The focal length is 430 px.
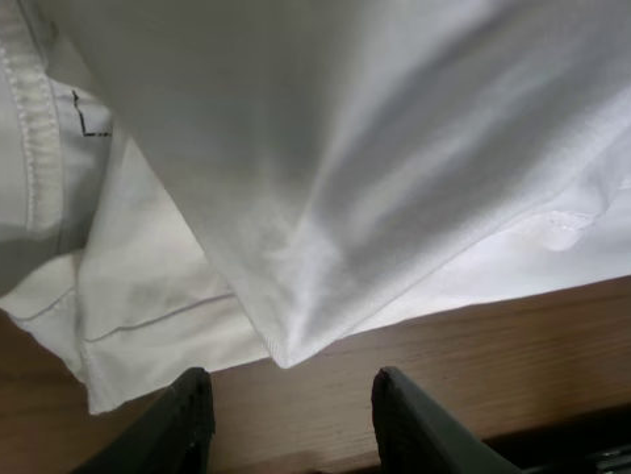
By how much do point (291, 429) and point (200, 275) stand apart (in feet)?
0.411

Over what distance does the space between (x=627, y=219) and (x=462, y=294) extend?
0.244ft

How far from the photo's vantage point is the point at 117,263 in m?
0.132

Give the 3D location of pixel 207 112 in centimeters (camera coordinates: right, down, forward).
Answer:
(-2.8, -3.2, 10.9)

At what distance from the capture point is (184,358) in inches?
6.83

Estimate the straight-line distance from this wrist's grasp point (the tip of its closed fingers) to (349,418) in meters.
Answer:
0.158

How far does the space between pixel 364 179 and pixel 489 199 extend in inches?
1.22

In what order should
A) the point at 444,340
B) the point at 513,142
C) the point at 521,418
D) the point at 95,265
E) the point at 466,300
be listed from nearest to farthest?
the point at 513,142
the point at 95,265
the point at 466,300
the point at 444,340
the point at 521,418

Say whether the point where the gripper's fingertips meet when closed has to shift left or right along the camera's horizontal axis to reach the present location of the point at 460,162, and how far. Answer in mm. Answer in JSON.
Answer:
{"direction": "right", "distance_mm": 43}

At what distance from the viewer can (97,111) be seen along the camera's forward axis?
0.123 metres

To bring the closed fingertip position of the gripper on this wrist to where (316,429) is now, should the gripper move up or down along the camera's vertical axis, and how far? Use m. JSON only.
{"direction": "down", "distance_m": 0.073}

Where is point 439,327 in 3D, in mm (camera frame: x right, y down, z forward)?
(59, 43, 208)

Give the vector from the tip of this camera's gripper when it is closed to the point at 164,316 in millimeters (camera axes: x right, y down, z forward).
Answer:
(-49, -5, 59)

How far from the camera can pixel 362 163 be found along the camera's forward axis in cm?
11.2

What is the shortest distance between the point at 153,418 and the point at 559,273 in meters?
0.180

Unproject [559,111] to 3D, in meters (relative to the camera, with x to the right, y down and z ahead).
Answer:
(0.059, -0.030, 0.106)

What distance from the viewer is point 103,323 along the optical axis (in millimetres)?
143

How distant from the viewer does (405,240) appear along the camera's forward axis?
111 millimetres

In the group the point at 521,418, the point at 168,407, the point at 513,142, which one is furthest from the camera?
the point at 521,418

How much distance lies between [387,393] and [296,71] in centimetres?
8.0

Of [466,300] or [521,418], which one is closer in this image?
[466,300]

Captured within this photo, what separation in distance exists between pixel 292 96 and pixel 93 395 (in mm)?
139

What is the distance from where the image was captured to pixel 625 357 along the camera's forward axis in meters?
0.254

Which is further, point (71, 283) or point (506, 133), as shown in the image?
point (71, 283)

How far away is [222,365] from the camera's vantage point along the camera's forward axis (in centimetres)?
18.2

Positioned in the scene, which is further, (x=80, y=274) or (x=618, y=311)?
(x=618, y=311)

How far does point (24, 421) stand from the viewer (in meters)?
0.191
